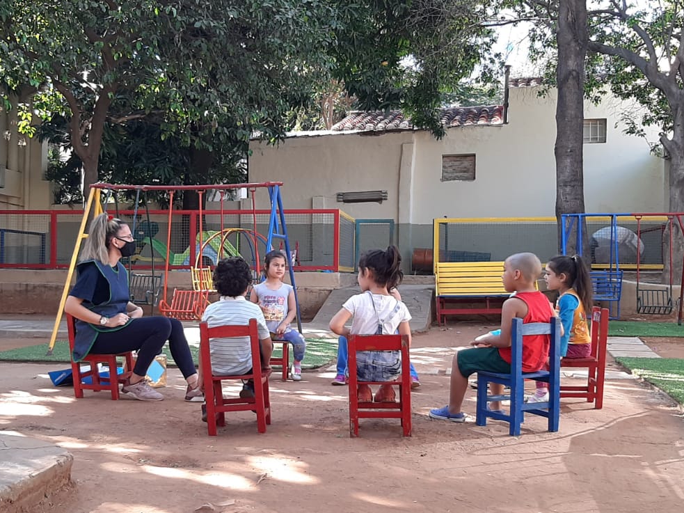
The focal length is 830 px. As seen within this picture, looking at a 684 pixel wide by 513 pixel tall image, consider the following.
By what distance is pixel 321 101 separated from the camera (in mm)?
29563

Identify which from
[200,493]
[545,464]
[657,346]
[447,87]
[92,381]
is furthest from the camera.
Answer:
[447,87]

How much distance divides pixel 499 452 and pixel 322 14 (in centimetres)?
1189

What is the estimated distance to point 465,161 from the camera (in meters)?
23.9

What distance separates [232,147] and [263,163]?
159 inches

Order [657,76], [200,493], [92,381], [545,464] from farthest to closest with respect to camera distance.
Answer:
1. [657,76]
2. [92,381]
3. [545,464]
4. [200,493]

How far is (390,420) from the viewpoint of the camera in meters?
5.69

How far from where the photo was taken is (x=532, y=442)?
510 centimetres

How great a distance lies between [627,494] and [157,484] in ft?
7.26

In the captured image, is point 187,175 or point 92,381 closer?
point 92,381

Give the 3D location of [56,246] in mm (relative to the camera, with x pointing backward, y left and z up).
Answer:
(-16370, 5763, 211)

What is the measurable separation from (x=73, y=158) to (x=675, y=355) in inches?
694

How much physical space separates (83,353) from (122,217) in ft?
40.1

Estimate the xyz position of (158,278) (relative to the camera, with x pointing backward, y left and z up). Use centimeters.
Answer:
(-1492, 334, -39)

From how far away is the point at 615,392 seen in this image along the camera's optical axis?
7.35 m

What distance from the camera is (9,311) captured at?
16.3 meters

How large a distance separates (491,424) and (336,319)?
1326 millimetres

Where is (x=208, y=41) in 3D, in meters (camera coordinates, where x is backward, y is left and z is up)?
(-14.33, 2.33, 3.75)

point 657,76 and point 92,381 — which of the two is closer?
point 92,381

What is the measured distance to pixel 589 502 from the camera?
3.86 meters

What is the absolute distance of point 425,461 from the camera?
14.8 ft

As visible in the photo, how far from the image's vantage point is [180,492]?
3703mm
